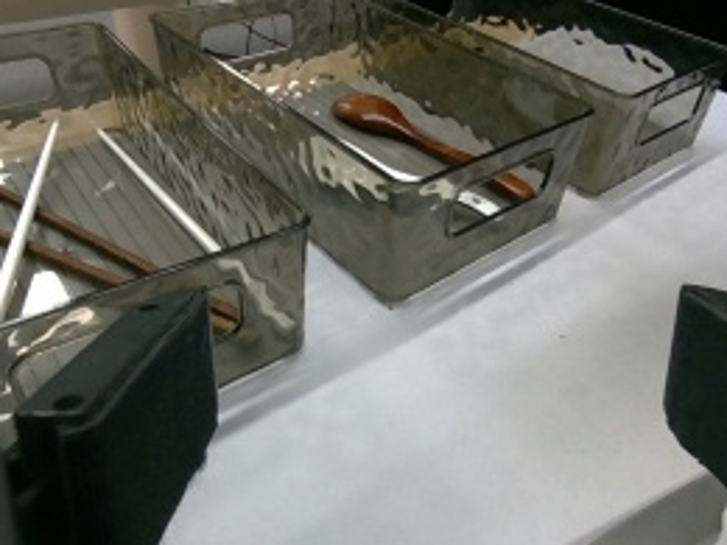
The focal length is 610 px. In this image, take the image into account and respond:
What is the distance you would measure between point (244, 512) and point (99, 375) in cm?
17.8

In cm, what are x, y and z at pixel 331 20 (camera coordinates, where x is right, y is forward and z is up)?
(-2.6, 50.1, 20.7)

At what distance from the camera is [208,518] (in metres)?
0.23

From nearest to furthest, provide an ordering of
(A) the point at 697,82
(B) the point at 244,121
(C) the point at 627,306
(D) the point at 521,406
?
(D) the point at 521,406 < (C) the point at 627,306 < (B) the point at 244,121 < (A) the point at 697,82

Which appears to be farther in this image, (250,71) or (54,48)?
(250,71)

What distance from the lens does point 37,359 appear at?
22.1cm

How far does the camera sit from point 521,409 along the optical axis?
274mm

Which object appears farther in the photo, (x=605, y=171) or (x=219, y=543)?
(x=605, y=171)

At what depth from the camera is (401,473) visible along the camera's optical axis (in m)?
0.25

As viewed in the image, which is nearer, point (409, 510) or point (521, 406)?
point (409, 510)

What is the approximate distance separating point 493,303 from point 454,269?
0.097 feet

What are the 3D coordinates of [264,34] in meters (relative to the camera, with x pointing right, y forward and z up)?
(-0.077, 0.478, 0.185)

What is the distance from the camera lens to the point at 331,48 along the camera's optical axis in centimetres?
51.4

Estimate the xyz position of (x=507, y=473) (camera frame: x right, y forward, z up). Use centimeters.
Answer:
(6.0, 24.9, -8.4)

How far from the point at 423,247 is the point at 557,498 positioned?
0.13 meters

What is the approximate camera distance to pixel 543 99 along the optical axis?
0.37 metres

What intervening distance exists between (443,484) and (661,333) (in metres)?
0.16

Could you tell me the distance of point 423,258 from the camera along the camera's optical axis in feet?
1.02

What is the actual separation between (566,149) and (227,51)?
0.903ft

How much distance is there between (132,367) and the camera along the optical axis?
0.245ft

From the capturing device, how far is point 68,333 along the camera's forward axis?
0.21 meters

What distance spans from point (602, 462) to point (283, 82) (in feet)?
1.27

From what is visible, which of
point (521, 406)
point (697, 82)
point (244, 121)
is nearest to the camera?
point (521, 406)
